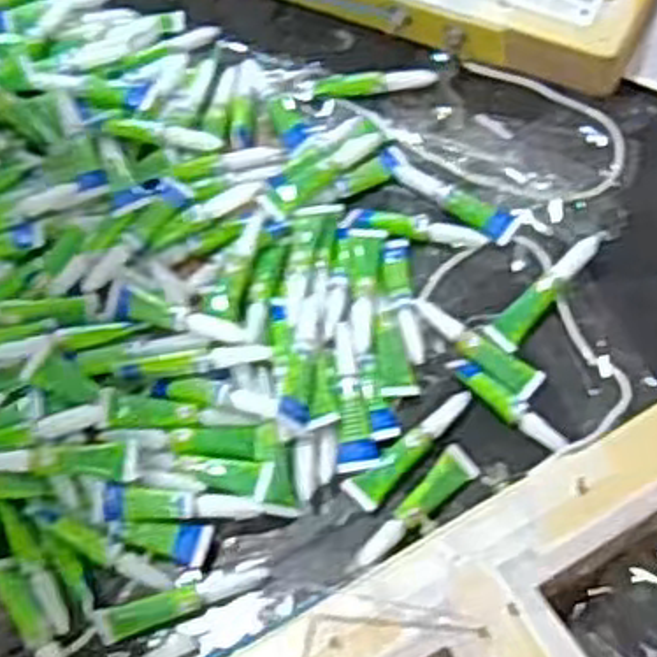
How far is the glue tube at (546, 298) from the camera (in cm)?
63.9
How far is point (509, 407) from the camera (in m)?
0.60
